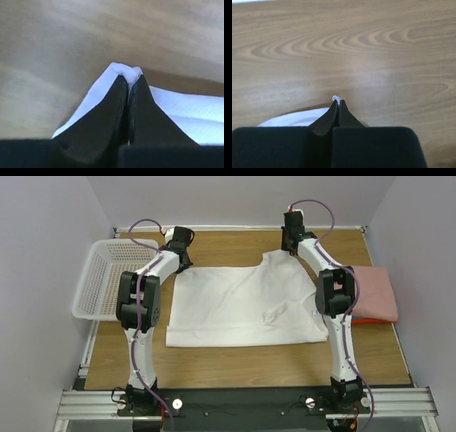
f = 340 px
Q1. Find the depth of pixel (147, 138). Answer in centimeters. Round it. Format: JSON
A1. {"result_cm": 8}

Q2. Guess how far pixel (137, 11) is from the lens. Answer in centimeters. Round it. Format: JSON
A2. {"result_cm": 17}

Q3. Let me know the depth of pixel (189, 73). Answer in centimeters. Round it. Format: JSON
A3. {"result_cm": 18}

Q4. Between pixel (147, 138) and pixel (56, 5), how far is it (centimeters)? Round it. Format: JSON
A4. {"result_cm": 11}

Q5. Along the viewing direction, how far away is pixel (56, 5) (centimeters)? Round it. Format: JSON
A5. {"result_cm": 17}

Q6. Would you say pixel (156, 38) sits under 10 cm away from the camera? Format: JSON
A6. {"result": false}

